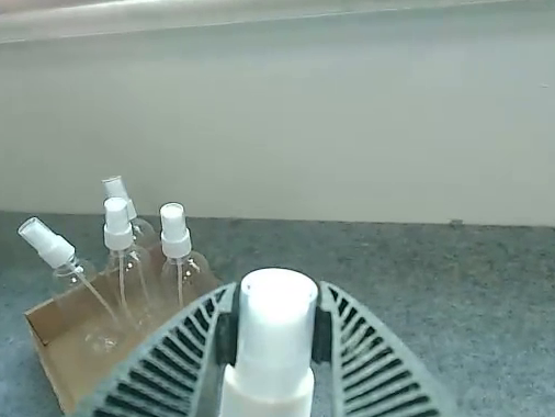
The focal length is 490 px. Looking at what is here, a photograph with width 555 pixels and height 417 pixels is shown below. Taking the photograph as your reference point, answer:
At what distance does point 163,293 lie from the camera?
0.485 meters

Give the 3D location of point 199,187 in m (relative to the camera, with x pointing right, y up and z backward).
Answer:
(-0.096, 0.026, -0.611)

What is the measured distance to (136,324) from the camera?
0.486 m

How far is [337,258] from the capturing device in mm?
517

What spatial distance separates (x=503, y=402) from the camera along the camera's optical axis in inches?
14.10

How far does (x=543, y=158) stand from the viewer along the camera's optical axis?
0.470m

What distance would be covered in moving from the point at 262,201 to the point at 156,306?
0.178m

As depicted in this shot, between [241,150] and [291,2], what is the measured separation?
0.617ft

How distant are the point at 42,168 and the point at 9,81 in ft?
0.388

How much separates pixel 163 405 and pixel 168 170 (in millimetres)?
541

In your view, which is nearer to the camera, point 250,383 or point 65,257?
point 250,383

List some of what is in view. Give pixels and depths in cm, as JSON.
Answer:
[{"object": "pale wall", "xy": [373, 113], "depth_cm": 49.3}]

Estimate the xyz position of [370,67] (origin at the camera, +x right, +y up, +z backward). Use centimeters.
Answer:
(8.9, 13.5, -46.8)

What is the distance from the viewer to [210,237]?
1.927ft

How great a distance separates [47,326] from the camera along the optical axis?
19.00 inches

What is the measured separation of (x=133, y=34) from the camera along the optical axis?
518mm

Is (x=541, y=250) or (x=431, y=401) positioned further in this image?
(x=541, y=250)

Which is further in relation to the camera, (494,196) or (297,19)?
(494,196)
